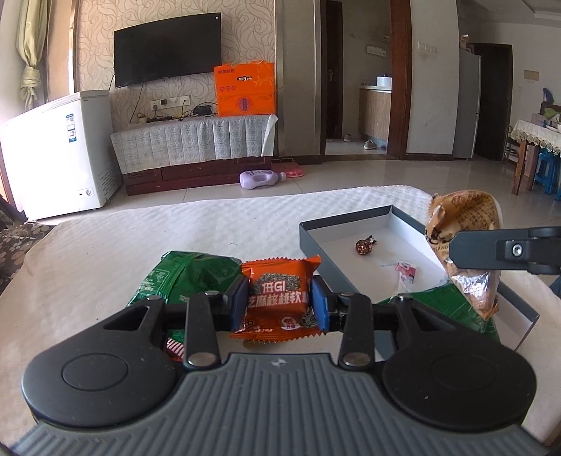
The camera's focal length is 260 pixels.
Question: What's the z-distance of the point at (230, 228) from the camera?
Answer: About 0.44 meters.

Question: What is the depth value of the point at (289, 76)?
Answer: Somewhere near 2.03 meters.

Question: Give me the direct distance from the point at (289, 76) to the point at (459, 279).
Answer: Straight line: 2.30 meters.

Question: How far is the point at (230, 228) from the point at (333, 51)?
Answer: Estimated: 3.67 meters.

